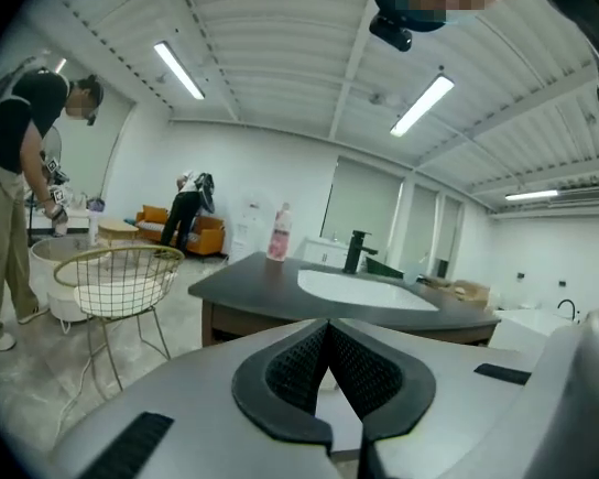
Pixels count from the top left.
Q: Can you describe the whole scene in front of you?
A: The gripper's jaws are at the bottom of the view, facing a dark countertop with a white sink, a black faucet and a bottle with a pinkish lower part. To the left, a wire-framed chair stands on a grey floor near a person in a dark top and light trousers, while another person bends over by an orange sofa further back. The room has white walls, and bright strip lights hang from its white ceiling.
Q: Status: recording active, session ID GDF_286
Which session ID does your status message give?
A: The session ID is GDF_286.
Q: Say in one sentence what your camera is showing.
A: A wide-angle view over a gripper's dark jaws shows a bright white room with a sink set in a dark countertop and people standing on the left side.
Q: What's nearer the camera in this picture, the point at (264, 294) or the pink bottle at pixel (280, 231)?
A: The point at (264, 294) is in front.
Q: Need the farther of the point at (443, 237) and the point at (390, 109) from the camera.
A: I think the point at (443, 237).
